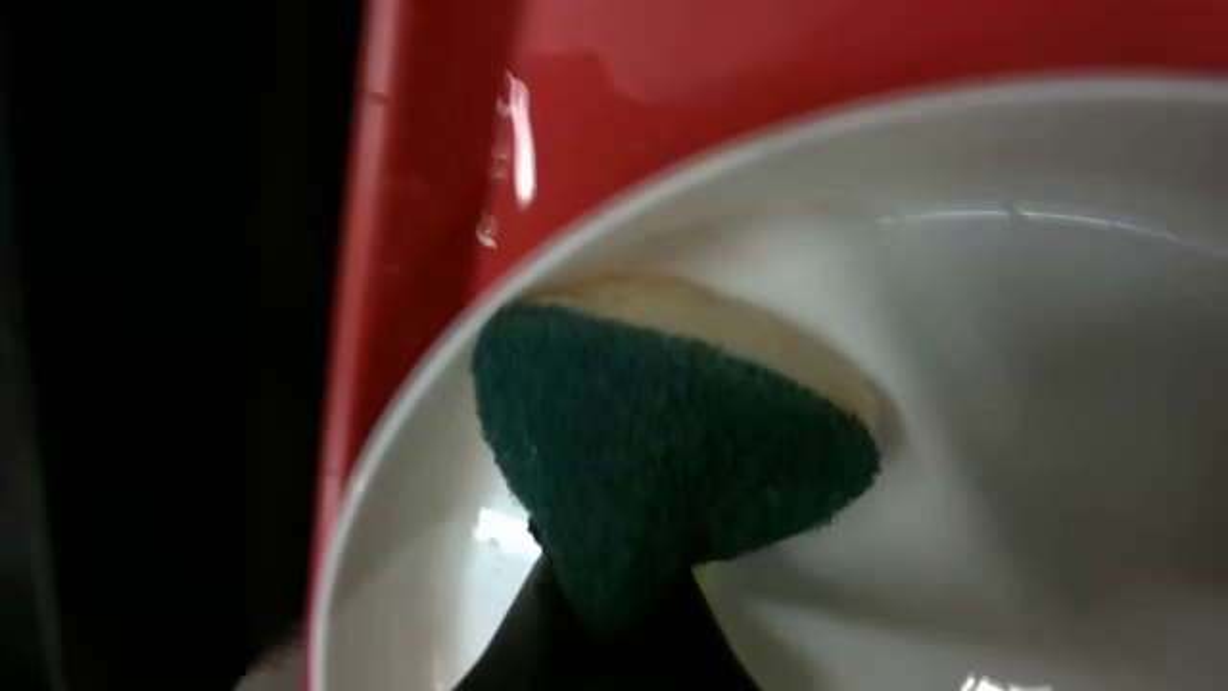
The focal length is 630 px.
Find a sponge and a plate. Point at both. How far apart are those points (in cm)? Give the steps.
Sponge: at (676, 415), depth ≈ 6.9 cm
Plate: at (979, 229), depth ≈ 7.8 cm
Offset across the image ≈ 4.5 cm
Depth offset = 7.8 − 6.9 = 0.9 cm
Total distance = √(offset across the image² + depth offset²) = √(4.5² + 0.9²) = 4.6 cm
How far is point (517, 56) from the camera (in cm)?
8.8
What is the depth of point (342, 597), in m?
0.10
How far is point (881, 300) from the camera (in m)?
0.08
